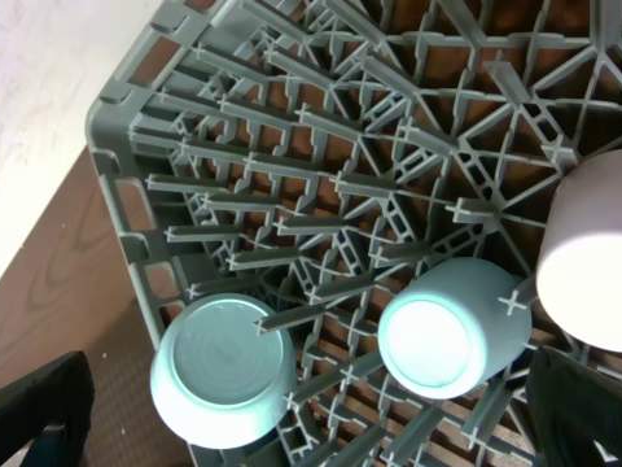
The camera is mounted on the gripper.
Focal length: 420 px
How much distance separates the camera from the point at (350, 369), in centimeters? I'd estimate 25.7 cm.
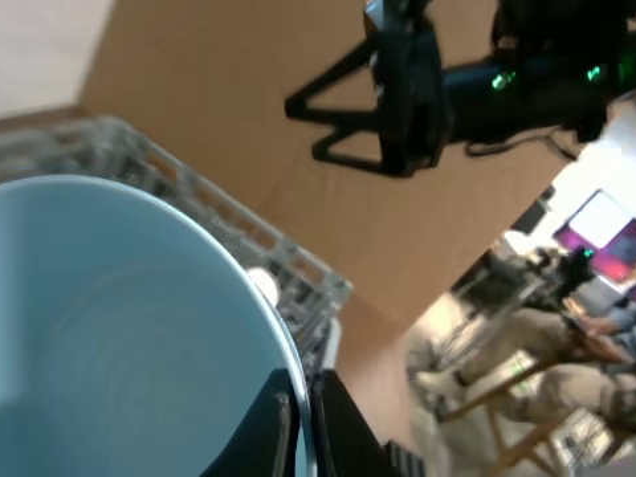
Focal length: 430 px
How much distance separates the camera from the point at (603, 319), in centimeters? I'd estimate 187.3 cm.
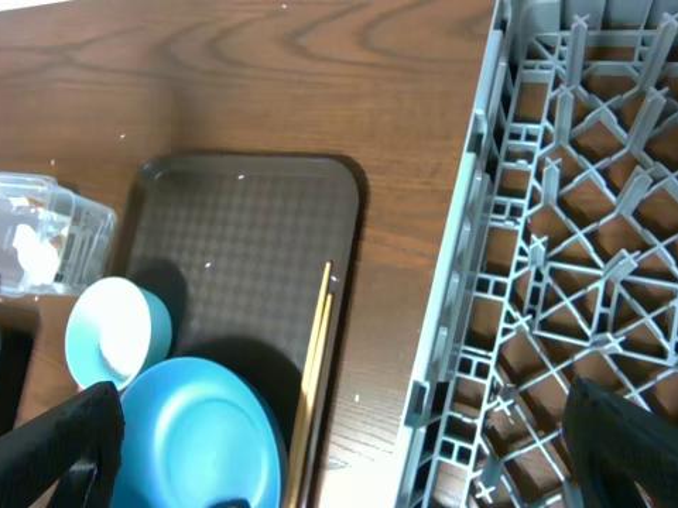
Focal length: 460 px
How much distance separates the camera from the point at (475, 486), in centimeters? I'd estimate 35.4 cm.
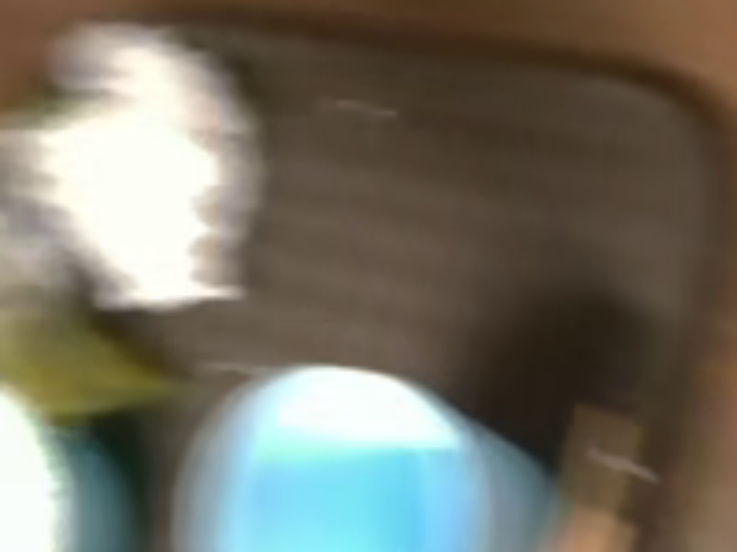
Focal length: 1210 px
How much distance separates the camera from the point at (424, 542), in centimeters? I'd estimate 37.2 cm.
